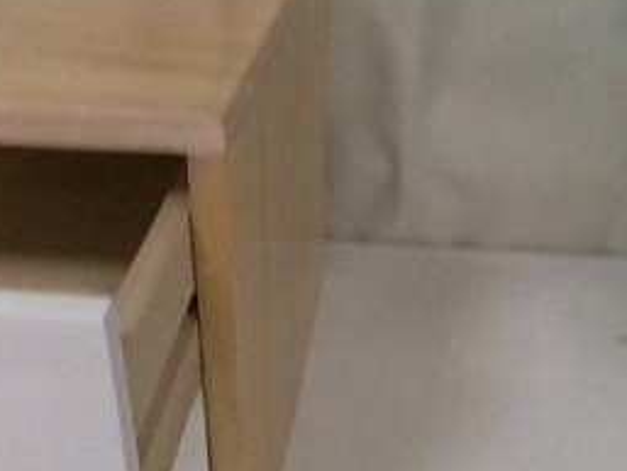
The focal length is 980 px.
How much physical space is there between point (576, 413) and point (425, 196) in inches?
6.84

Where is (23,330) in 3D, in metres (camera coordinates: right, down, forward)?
(-0.063, 0.021, 0.208)

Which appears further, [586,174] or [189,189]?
[586,174]

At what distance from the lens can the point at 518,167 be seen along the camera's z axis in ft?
1.92

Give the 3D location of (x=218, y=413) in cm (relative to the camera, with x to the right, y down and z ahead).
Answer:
(-3.1, 5.9, 31.7)

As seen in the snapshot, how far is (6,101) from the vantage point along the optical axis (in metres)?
0.28

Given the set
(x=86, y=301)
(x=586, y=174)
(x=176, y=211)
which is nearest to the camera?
(x=86, y=301)

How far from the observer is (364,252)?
618 millimetres

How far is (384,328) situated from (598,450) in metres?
0.14

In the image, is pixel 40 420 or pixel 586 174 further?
pixel 586 174

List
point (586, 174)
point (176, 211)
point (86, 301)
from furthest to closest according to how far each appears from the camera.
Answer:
point (586, 174) → point (176, 211) → point (86, 301)

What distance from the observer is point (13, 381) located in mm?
215

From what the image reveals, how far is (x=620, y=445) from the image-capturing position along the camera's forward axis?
46.7 centimetres

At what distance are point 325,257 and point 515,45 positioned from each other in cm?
17.2

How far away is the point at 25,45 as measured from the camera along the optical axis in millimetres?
323

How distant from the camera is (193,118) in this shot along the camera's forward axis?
0.879 feet

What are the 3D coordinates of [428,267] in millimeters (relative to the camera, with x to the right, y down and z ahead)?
(70, 20, 602)

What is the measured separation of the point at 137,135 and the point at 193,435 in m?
0.11

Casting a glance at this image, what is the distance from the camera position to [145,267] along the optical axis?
0.839 ft

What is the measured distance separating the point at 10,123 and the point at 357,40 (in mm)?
298

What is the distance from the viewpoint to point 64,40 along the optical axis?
325 millimetres

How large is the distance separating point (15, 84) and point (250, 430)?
138 millimetres
